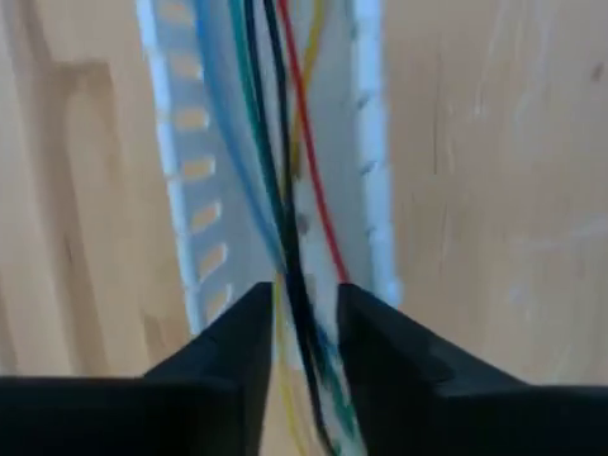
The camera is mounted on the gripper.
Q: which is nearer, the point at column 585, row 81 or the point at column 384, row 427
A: the point at column 384, row 427
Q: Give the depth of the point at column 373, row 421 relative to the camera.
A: 8.2 cm
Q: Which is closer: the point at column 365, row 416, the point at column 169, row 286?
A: the point at column 365, row 416
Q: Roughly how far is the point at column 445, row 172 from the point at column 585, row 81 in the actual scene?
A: 5.2 cm
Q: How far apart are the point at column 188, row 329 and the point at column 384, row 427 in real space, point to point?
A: 13.8 cm
